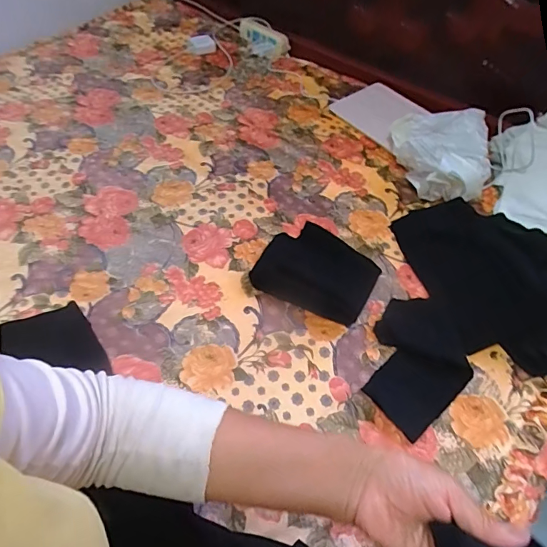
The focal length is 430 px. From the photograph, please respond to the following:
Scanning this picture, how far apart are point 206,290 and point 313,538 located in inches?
14.92

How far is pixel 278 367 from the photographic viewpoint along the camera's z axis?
24.65 inches

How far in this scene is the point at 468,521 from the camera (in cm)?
29.1

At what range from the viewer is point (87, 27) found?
1.467 meters

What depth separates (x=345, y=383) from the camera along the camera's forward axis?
612 millimetres

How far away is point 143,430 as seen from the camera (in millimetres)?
316

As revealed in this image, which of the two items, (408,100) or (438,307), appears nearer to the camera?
(438,307)

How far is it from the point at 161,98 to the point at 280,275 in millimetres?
651

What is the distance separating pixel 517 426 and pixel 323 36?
1.348 m

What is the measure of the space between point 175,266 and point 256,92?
622 millimetres

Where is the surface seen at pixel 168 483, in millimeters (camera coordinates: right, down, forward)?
(-78, 156, 319)

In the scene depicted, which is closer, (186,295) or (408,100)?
(186,295)

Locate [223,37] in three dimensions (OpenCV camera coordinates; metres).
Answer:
(-0.154, -0.731, 1.331)

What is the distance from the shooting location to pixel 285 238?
0.762 meters

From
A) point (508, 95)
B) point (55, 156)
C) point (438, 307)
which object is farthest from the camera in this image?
point (508, 95)

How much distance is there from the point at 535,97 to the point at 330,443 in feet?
3.373

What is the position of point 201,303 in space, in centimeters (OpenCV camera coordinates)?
(-11.6, 4.7, 68.7)

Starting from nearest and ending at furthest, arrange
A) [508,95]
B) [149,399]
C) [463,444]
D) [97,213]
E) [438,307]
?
[149,399] < [463,444] < [438,307] < [97,213] < [508,95]

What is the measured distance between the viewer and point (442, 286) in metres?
0.713

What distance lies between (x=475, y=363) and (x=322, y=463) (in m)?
0.418

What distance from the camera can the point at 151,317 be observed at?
2.215ft

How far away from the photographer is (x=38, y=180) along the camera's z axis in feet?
2.865
